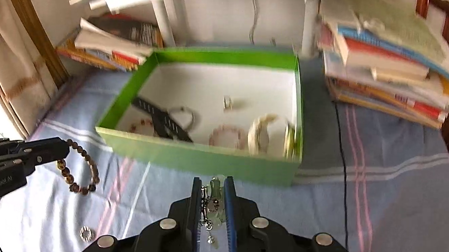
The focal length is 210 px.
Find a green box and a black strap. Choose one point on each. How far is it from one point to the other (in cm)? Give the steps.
Green box: at (192, 157), depth: about 24.6 cm
Black strap: at (162, 120), depth: about 26.5 cm
Offset across the image: about 6.1 cm
Depth offset = 26.5 - 24.6 = 1.9 cm
Straight-line distance = sqrt(offset across the image^2 + depth offset^2) = sqrt(6.1^2 + 1.9^2) = 6.4 cm
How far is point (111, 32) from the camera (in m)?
0.41
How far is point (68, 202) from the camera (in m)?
0.27
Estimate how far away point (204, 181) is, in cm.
28.0
